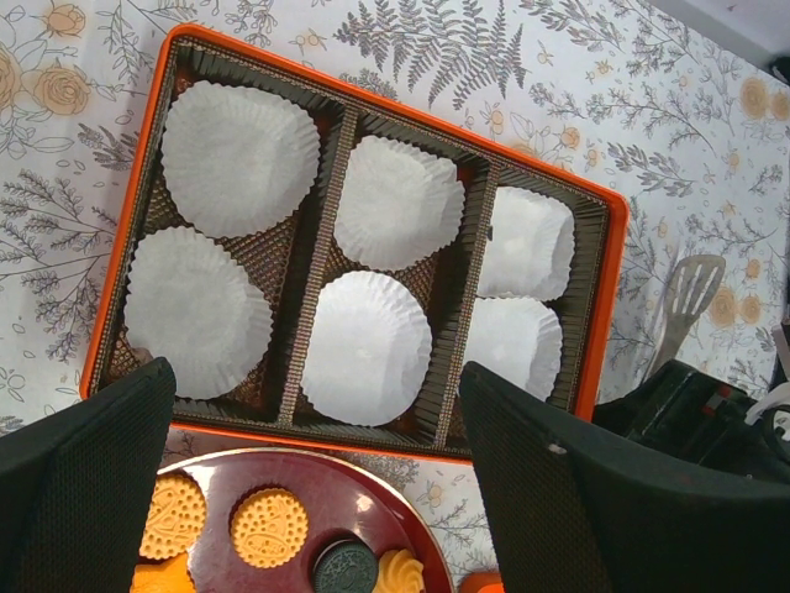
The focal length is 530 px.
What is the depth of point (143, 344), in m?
0.288
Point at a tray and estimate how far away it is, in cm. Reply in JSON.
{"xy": [354, 505], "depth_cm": 35.9}
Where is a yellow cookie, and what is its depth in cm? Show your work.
Position in the image: (270, 519)
Opposite edges: (240, 557), (297, 500)
Span in pixels = sqrt((297 - 240)^2 + (557 - 500)^2) = 81 px
Physical span: about 4.7 cm
Depth = focal length * physical span / span in pixels = 530 * 4.7 / 81 = 30.8 cm
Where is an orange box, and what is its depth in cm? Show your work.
Position in the image: (291, 260)
Opposite edges: (324, 447), (406, 106)
Span in pixels = sqrt((406 - 324)^2 + (447 - 106)^2) = 351 px
Physical span: about 20.4 cm
Depth = focal length * physical span / span in pixels = 530 * 20.4 / 351 = 30.8 cm
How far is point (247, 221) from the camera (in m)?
0.310
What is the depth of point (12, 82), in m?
0.286
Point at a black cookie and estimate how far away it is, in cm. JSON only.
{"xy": [347, 562], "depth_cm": 34.4}
